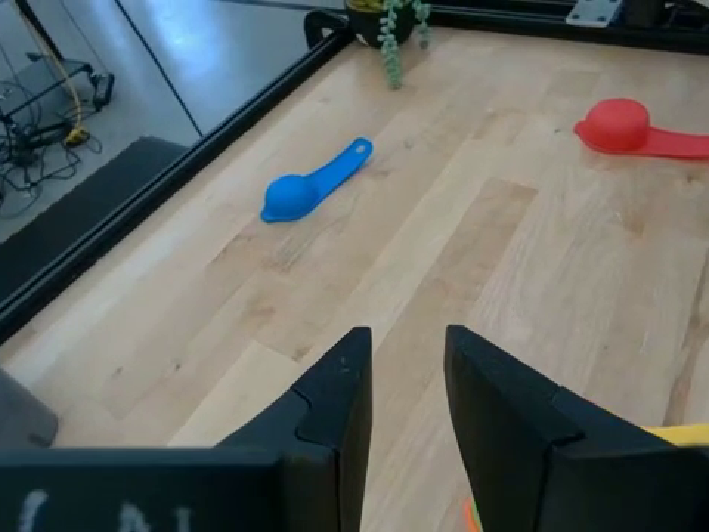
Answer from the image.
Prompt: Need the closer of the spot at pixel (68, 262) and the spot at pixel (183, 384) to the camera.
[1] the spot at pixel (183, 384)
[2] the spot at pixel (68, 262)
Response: 1

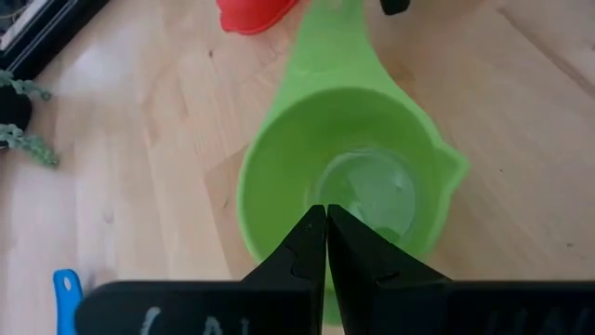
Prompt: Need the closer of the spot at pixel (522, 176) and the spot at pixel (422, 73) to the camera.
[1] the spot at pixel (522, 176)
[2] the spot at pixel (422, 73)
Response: 1

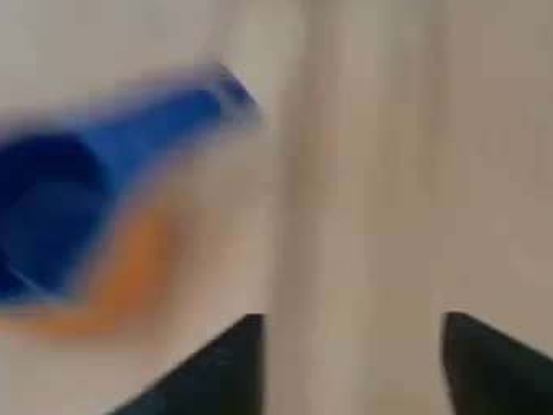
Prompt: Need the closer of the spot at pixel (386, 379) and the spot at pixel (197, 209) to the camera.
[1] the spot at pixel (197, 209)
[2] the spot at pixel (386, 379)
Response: 2

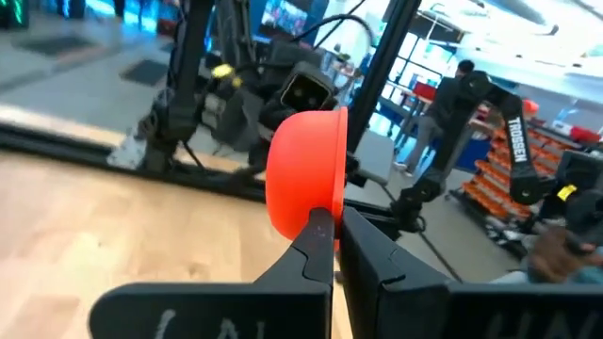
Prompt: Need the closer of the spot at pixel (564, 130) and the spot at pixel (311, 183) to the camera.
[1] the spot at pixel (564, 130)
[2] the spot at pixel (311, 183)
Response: 2

